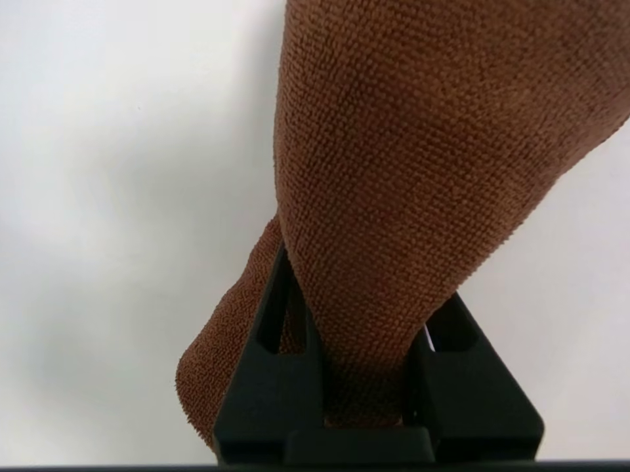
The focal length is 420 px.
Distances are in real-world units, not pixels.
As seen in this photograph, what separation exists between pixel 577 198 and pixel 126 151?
17.7cm

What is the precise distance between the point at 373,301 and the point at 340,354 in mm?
14

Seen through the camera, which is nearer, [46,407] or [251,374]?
[251,374]

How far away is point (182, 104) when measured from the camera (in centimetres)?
17.0

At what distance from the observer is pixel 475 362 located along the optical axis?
3.16 inches

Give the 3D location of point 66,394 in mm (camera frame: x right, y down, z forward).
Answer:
(-145, 93, 243)

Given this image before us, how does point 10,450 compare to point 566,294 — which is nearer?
point 566,294

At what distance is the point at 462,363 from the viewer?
0.080m

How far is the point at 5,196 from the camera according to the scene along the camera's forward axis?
0.210 m

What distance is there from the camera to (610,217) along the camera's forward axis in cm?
13.9

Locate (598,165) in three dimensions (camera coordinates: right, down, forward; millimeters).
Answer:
(92, -23, 136)

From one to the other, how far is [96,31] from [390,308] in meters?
0.166

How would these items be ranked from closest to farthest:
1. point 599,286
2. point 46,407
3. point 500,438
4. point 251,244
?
point 500,438 < point 599,286 < point 251,244 < point 46,407

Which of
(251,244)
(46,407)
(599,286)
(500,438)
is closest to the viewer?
(500,438)

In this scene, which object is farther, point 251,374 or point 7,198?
point 7,198

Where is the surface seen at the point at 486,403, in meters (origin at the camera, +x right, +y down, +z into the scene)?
(0.029, 0.029, 0.072)

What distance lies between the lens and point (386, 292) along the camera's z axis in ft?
0.273

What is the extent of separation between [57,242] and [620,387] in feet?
0.833

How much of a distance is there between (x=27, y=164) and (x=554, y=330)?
0.240m

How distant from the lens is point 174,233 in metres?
0.189

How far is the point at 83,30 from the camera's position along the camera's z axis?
17.2cm

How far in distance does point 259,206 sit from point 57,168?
0.102 metres

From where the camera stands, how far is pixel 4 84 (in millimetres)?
190
